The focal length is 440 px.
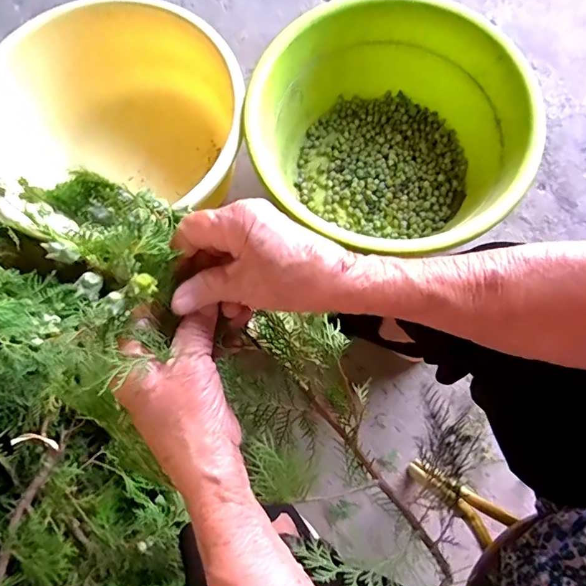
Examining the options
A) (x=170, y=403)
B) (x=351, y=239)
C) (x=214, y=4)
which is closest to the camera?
(x=170, y=403)

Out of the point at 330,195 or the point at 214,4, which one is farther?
the point at 214,4

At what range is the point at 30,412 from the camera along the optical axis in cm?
51.4

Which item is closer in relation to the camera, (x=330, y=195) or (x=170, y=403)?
(x=170, y=403)

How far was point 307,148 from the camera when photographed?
2.820 ft

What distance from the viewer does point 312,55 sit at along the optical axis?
777 millimetres

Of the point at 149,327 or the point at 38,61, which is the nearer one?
the point at 149,327

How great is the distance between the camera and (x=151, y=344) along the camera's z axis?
0.274 meters

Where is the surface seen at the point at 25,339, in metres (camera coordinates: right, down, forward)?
(-0.322, 0.056, 0.537)

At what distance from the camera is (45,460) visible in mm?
500

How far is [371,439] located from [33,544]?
0.485 m

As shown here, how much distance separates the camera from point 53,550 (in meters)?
0.489

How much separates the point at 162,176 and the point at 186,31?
255 millimetres

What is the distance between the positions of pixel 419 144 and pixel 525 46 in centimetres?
35.4

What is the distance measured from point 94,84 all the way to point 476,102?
725 millimetres

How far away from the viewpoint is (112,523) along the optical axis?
56.6cm

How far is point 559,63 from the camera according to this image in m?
0.877

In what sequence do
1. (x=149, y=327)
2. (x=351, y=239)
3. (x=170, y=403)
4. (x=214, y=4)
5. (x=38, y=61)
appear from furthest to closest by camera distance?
(x=214, y=4) → (x=38, y=61) → (x=351, y=239) → (x=149, y=327) → (x=170, y=403)

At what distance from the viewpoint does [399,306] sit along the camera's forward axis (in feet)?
0.870

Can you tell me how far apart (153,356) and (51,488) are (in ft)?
1.255

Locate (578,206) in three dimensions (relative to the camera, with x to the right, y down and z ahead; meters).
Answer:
(0.545, -0.166, 0.819)

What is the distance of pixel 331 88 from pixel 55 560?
0.866 meters

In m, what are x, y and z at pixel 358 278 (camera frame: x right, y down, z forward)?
(0.039, -0.009, 0.259)
